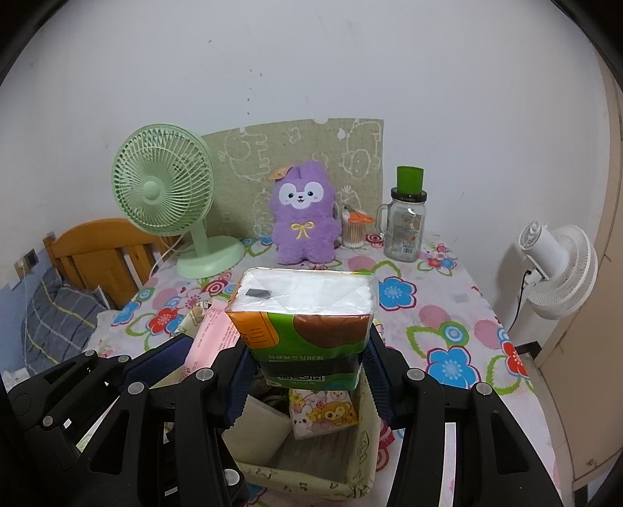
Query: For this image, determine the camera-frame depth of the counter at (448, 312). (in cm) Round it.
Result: Roughly 33cm
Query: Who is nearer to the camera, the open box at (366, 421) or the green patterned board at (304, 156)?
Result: The open box
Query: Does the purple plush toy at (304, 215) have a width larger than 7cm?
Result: Yes
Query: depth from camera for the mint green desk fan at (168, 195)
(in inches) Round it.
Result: Roughly 13in
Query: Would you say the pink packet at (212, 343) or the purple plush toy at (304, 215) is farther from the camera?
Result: The purple plush toy
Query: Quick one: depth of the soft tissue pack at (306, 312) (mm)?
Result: Roughly 78mm
